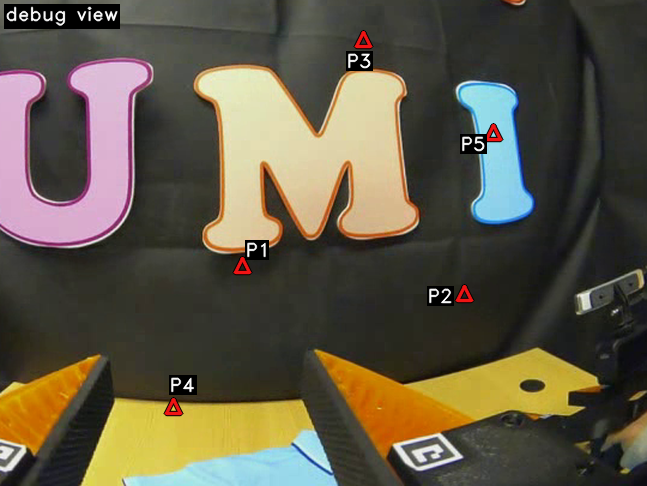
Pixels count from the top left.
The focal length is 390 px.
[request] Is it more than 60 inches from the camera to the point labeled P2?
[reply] no
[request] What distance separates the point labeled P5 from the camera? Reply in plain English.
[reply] The camera sees the point labeled P5 at a depth of 24 inches.
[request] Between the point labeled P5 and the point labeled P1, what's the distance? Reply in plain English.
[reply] The actual distance between the point labeled P5 and the point labeled P1 is close to 20 inches.
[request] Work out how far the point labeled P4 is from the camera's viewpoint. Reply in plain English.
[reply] The point labeled P4 is at a depth of 22 inches.
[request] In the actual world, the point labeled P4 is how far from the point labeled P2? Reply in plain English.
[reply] Going straight from the point labeled P4 to the point labeled P2 covers 21 inches.
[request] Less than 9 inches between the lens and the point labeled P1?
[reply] no
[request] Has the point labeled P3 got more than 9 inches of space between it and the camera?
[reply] yes
